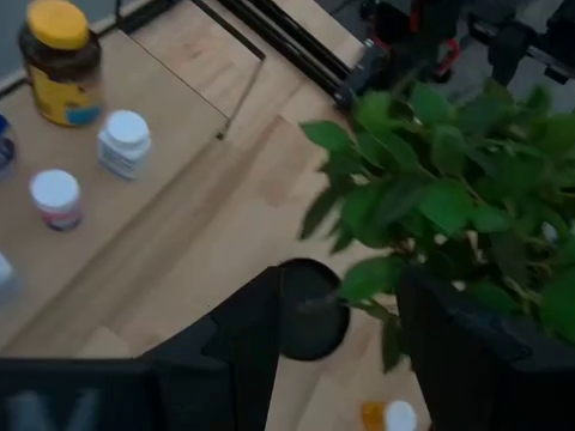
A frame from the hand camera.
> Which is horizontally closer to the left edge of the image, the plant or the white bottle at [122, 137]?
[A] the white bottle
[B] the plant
A
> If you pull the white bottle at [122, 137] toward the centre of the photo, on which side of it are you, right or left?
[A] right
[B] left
A
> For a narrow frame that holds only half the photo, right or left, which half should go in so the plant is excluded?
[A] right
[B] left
B
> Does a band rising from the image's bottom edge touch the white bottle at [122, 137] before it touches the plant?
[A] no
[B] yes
A
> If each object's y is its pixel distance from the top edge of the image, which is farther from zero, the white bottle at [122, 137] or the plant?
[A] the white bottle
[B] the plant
B
